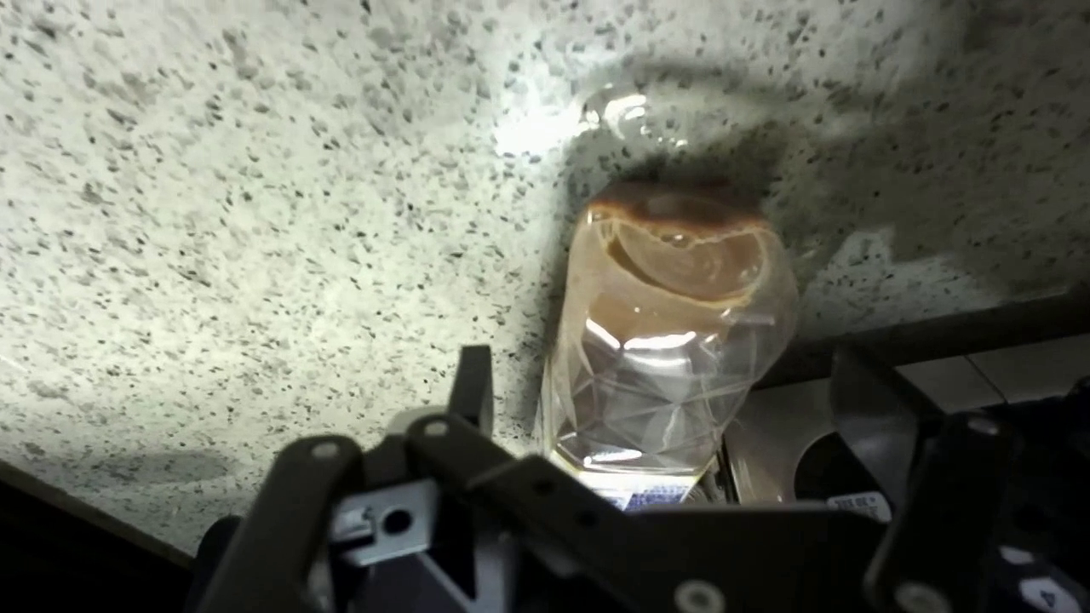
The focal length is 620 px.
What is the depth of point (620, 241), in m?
0.16
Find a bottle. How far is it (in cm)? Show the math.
Position in the image: (675, 330)
Endpoints: (560, 322), (768, 367)
Span in the image = √((768 − 560)² + (367 − 322)²) = 213 px
Actual span ≈ 5.9 cm
Depth = focal length × actual span / span in the image = 620 × 5.9 / 213 = 17.2 cm
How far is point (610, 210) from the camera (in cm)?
17.0
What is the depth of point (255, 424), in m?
0.28
